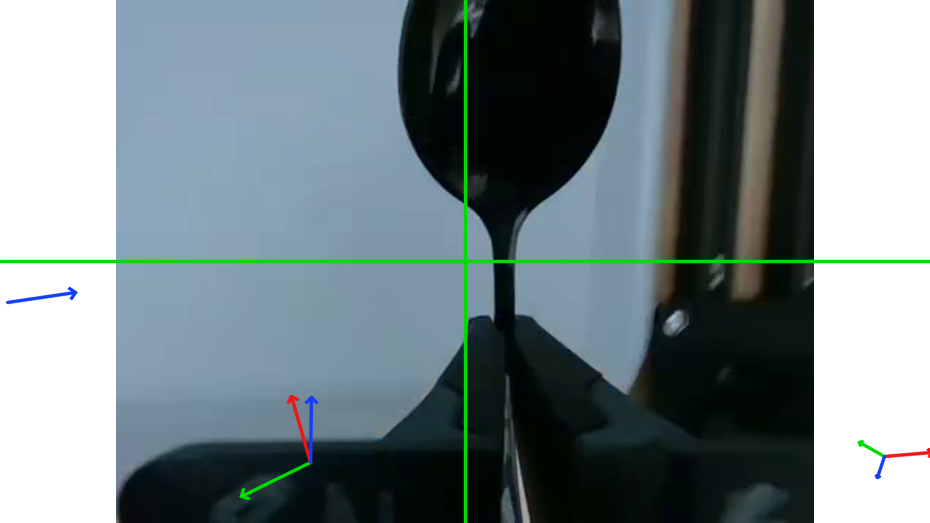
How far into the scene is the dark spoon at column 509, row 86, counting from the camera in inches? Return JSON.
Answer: {"answer_in": 3.7}
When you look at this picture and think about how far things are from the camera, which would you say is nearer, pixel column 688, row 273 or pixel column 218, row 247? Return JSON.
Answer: {"answer": "pixel column 218, row 247"}
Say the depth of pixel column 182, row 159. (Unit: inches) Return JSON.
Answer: {"answer_in": 7.2}
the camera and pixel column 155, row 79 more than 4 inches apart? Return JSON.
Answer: {"answer": true}
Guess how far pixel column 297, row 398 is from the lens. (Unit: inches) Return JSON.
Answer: {"answer_in": 7.8}
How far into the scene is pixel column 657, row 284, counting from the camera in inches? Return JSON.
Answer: {"answer_in": 9.1}
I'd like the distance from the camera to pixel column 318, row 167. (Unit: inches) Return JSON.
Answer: {"answer_in": 7.7}
